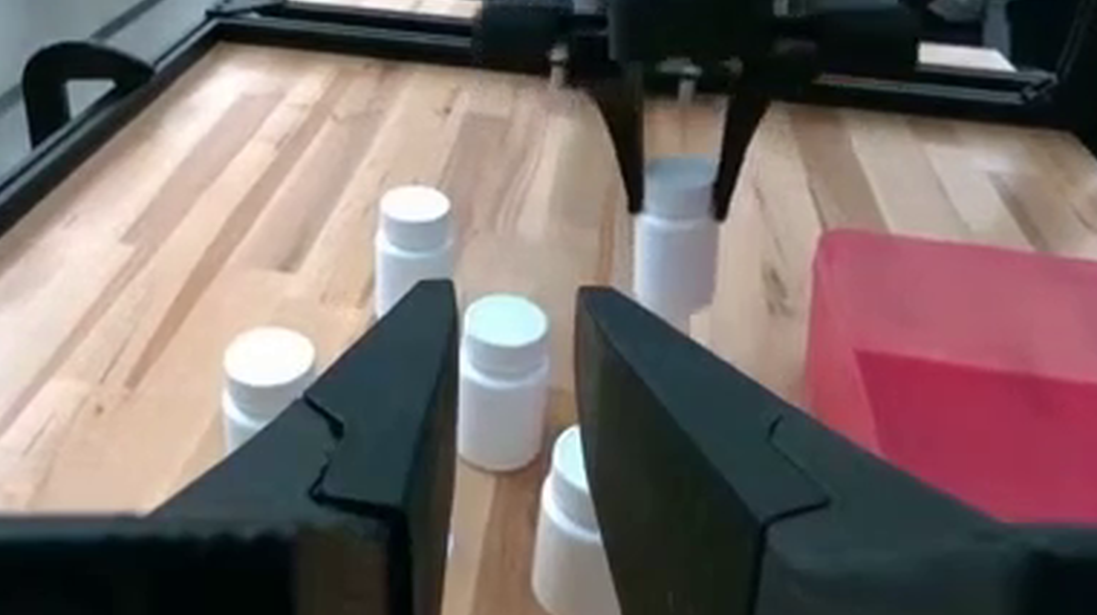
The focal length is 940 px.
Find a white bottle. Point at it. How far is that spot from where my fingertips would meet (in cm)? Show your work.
Where the fingertips would meet: at (529, 335), depth ≈ 11.0 cm
White bottle: at (503, 321), depth ≈ 39.3 cm
Forward = object depth - fingertip depth = 39.3 - 11.0 = 28.3 cm
Right of the fingertips ≈ 1.5 cm
Down from the fingertips ≈ 4.4 cm
Straight-line distance = √(forward² + right² + down²) = √(28.3² + 1.5² + 4.4²) = 28.7 cm
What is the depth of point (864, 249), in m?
0.470
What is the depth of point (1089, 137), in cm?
72.7
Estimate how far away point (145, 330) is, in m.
0.489
